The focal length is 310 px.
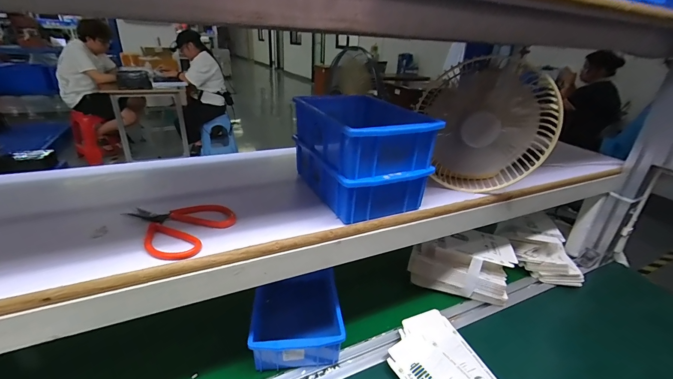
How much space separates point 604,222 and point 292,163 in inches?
28.60

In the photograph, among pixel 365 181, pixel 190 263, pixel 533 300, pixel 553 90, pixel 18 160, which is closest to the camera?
pixel 190 263

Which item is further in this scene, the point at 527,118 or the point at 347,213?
the point at 527,118

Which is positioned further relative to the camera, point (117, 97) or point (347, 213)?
point (117, 97)

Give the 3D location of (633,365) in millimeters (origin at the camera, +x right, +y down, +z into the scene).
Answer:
(473, 281, 494)

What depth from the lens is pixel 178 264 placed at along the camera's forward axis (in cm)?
30.6

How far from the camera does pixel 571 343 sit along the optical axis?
525 mm

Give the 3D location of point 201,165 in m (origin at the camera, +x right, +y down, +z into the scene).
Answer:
(-0.217, -0.038, 0.498)

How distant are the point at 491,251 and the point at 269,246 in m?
0.447

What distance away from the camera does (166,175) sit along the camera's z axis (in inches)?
18.89

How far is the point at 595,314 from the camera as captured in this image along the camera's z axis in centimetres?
57.2

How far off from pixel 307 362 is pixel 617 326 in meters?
0.545

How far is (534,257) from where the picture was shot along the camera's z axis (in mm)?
643

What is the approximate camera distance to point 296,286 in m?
0.569

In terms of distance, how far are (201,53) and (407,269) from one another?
257.5 cm

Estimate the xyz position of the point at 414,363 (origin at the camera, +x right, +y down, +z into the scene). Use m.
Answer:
(0.113, 0.252, 0.449)

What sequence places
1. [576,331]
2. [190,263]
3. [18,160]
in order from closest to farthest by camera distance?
[190,263], [576,331], [18,160]

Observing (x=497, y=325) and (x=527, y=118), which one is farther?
(x=497, y=325)

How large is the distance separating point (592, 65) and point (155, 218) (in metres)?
2.483

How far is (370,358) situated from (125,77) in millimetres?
2685

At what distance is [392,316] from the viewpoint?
24.05 inches

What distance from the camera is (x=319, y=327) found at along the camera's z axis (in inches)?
21.81

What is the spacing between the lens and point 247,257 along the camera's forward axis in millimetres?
331
